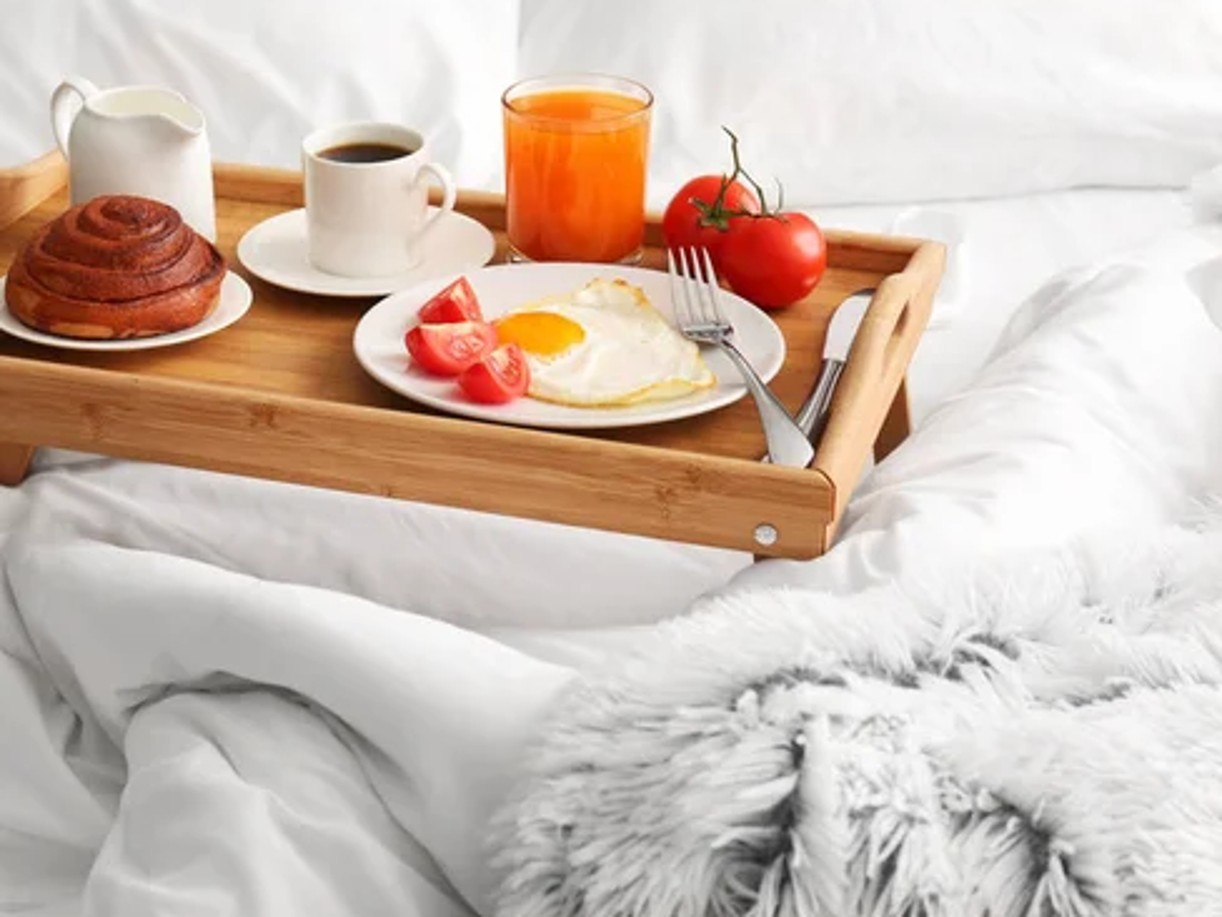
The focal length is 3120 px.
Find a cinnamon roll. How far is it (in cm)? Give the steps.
Position in the image: (116, 271)
Opposite edges: (8, 279), (224, 264)
Size in the image = √((224 - 8)² + (279 - 264)²) = 217 px
Physical size ≈ 10.5 cm
Depth = focal length · physical size / size in the image = 3120 · 10.5 / 217 = 151.0 cm
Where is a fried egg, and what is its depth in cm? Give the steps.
Position in the image: (604, 349)
Opposite edges: (497, 326), (709, 369)
Size in the image = √((709 - 497)² + (369 - 326)²) = 216 px
Physical size ≈ 10.4 cm
Depth = focal length · physical size / size in the image = 3120 · 10.4 / 216 = 150.2 cm
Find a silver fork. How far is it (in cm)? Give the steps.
Position in the image: (722, 334)
Opposite edges: (669, 251), (802, 467)
Size in the image = √((802 - 669)² + (467 - 251)²) = 254 px
Physical size ≈ 12.4 cm
Depth = focal length · physical size / size in the image = 3120 · 12.4 / 254 = 152.3 cm
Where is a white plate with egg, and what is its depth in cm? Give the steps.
Position in the image: (579, 349)
Opposite edges: (359, 339), (780, 359)
Size in the image = √((780 - 359)² + (359 - 339)²) = 421 px
Physical size ≈ 20.3 cm
Depth = focal length · physical size / size in the image = 3120 · 20.3 / 421 = 150.4 cm
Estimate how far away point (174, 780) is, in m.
1.196
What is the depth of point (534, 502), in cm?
141.8
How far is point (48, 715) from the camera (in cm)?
130.3
